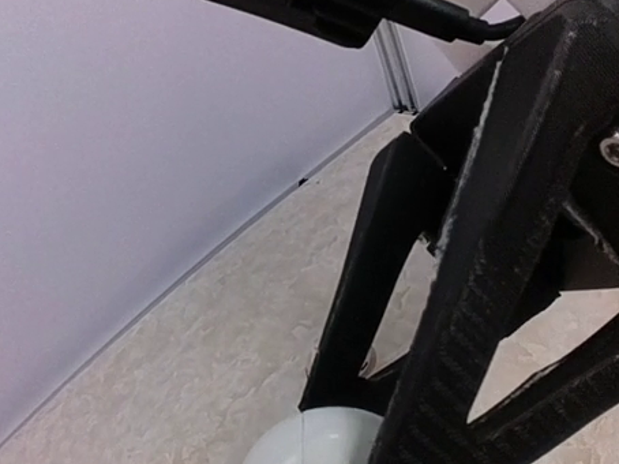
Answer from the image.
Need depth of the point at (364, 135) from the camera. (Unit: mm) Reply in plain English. Around 723 millimeters.
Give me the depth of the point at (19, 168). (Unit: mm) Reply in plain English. Depth: 463 millimeters.
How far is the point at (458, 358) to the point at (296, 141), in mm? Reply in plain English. roughly 660 millimeters
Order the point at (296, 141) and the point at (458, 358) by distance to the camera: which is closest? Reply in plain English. That would be the point at (458, 358).
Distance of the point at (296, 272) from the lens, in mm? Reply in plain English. Somewhere near 520 millimeters.
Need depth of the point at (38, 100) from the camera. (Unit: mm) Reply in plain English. Depth: 458 millimeters.
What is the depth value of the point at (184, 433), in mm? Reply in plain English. 396 millimeters or so.
